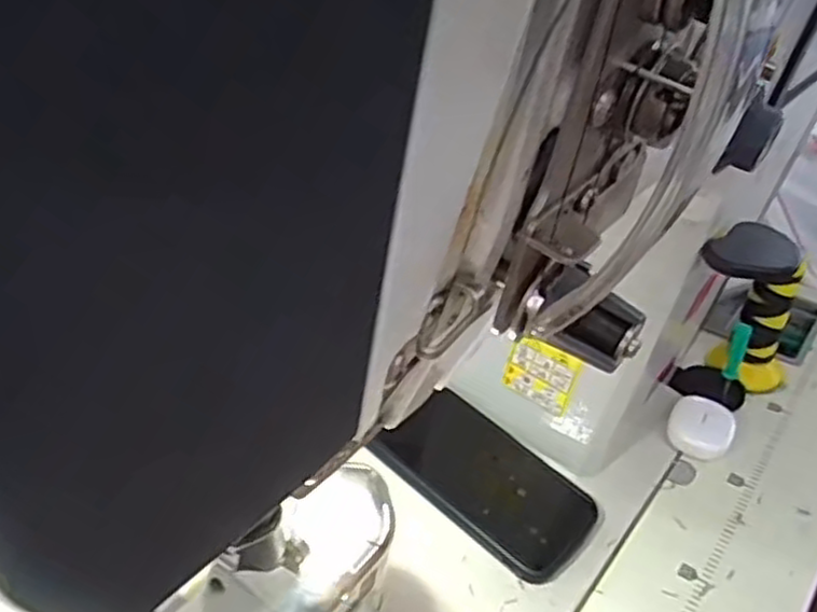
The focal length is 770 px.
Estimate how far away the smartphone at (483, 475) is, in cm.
53.0
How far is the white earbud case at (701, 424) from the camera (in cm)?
60.0
